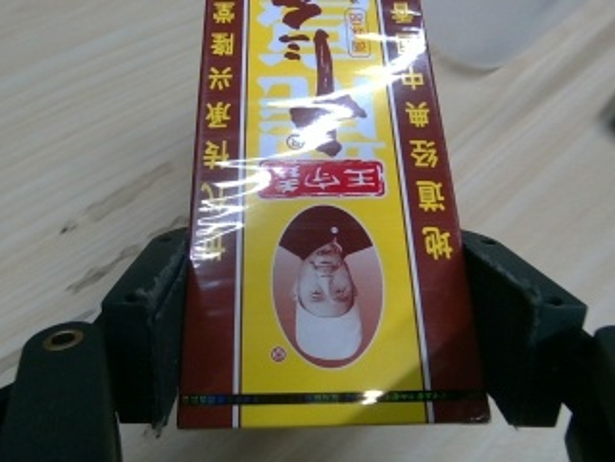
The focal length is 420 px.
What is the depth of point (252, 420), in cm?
6.7
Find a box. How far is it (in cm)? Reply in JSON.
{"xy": [331, 341], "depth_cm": 7.1}
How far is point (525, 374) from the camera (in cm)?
6.4
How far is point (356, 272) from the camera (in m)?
0.075
